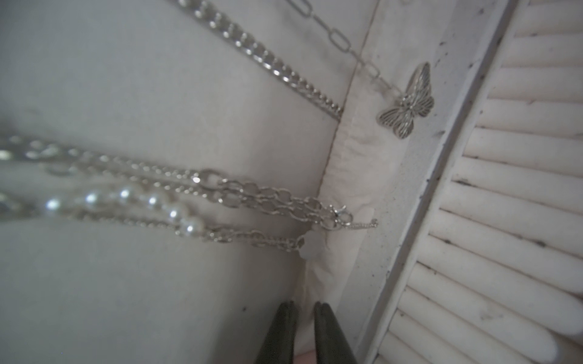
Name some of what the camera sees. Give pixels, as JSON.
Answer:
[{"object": "ring rolls", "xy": [504, 220]}]

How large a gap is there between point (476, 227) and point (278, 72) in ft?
0.382

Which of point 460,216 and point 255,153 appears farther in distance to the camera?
point 460,216

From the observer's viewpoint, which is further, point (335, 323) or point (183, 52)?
point (335, 323)

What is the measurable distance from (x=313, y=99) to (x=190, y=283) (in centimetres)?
6.9

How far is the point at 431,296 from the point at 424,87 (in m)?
0.099

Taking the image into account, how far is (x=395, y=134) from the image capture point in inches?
3.75

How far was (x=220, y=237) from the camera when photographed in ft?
0.207

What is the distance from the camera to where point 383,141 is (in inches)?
3.66

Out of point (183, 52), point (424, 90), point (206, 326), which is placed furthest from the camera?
point (424, 90)

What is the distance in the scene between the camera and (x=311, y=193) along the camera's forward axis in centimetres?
8.1

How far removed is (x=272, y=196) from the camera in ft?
0.232

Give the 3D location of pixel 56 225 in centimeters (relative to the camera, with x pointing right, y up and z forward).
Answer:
(-5.2, -0.7, 4.4)

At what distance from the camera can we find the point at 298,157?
0.075 metres

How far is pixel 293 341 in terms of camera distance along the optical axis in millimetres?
78

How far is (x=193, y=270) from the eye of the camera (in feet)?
0.205

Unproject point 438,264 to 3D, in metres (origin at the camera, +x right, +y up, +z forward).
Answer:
(0.075, -0.037, 0.108)

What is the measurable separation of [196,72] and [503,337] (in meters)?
0.154
